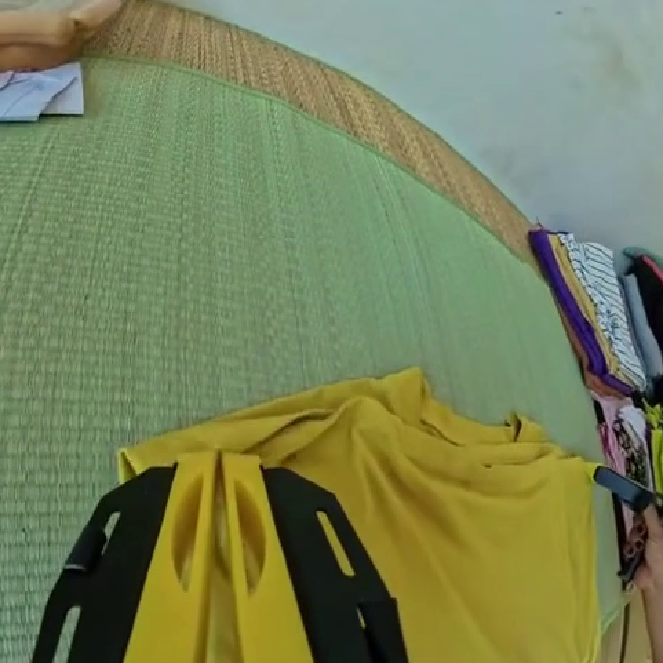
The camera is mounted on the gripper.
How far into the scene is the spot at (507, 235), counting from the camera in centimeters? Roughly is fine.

Close to 93 centimeters.

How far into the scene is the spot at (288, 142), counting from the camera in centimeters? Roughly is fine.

Close to 49 centimeters.

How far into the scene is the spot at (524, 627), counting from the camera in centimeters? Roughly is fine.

Close to 35 centimeters.

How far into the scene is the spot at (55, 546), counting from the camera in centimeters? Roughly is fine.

Close to 14 centimeters.

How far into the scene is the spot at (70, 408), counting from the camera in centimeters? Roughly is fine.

Close to 19 centimeters.

